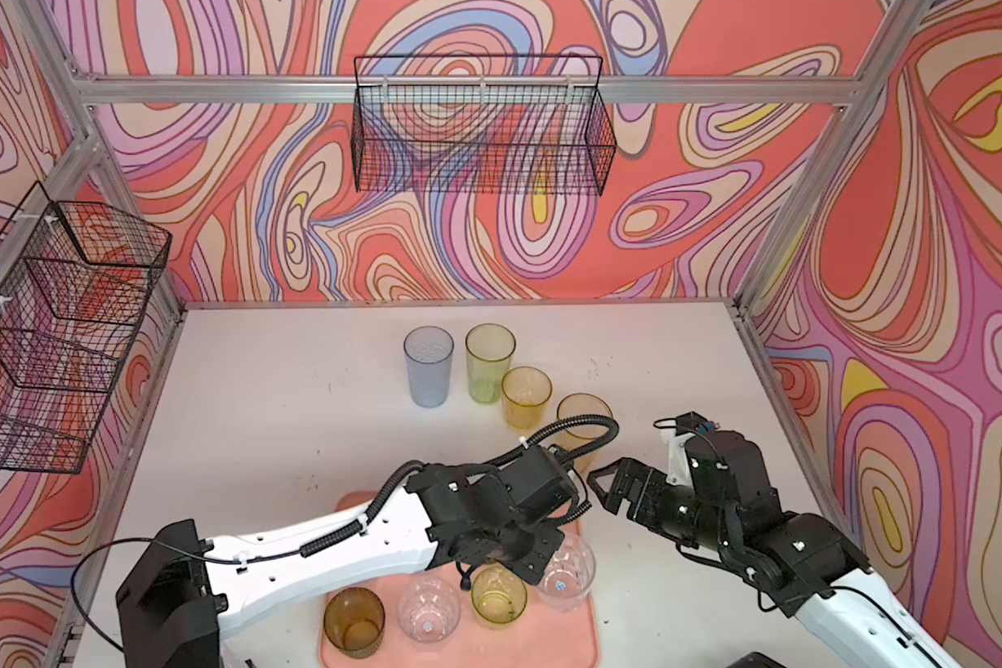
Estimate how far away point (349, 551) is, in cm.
47.0
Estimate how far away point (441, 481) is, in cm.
53.9
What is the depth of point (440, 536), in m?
0.498
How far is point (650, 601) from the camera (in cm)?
85.1
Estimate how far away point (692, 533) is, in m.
0.633
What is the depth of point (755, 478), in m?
0.569
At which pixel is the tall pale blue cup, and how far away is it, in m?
(428, 349), 1.043 m
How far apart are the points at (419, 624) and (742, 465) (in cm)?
48.8
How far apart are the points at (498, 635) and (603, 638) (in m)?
0.144
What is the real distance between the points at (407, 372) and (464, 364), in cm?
9.9
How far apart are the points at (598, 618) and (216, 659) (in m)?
0.576
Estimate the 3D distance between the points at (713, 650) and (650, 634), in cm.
8.5
